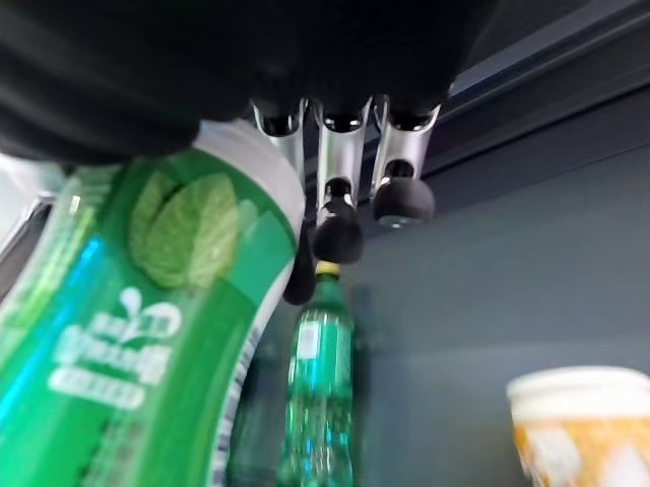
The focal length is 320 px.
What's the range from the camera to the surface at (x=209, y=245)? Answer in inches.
2.5 inches.
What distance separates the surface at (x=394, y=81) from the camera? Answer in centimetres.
6.4 centimetres.
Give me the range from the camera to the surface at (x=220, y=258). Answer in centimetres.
6.5 centimetres.
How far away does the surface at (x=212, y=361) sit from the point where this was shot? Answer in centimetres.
6.2 centimetres.
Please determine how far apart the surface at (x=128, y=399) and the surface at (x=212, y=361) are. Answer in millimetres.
15 millimetres.
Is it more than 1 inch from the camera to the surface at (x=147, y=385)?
Yes.
